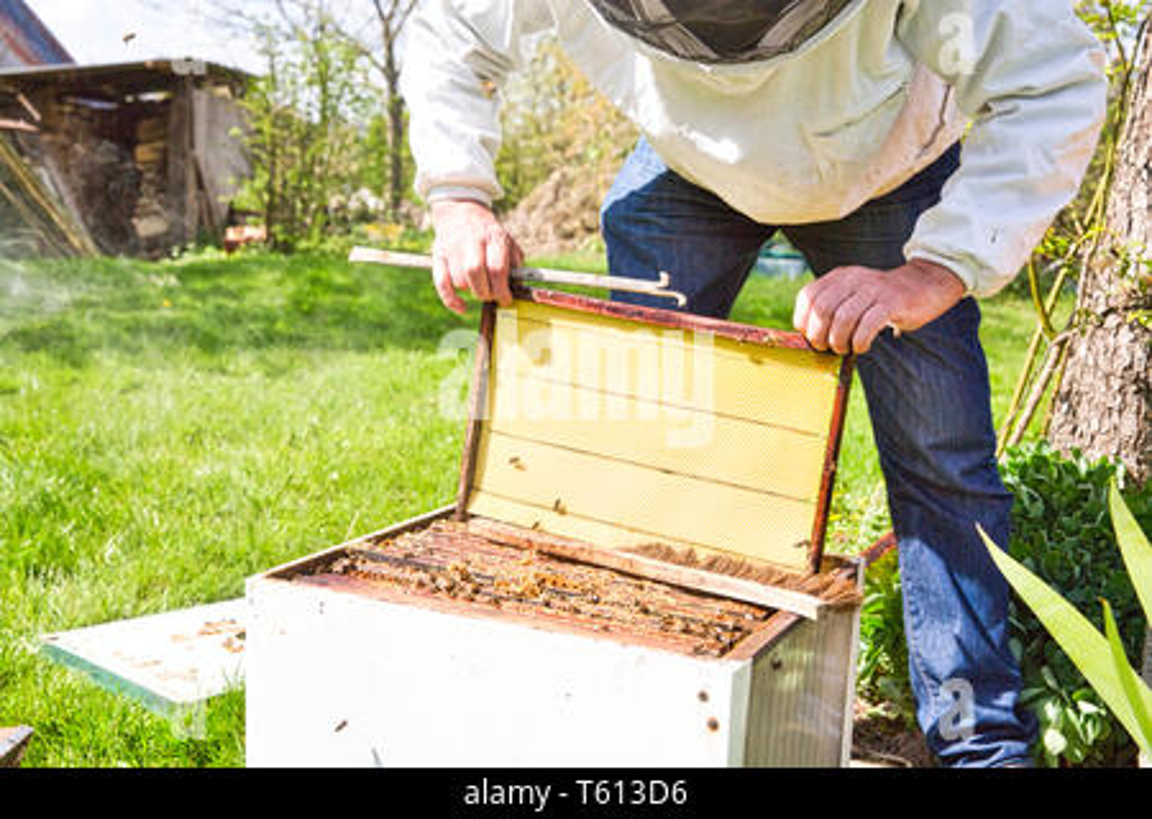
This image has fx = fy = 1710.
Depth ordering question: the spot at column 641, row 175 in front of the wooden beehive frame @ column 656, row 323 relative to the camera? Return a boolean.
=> false
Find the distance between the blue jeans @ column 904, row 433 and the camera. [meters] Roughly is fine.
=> 2.0
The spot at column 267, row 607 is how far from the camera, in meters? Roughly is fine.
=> 1.6
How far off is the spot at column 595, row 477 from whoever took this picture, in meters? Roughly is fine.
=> 1.8
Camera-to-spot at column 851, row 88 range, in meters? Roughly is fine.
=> 1.8
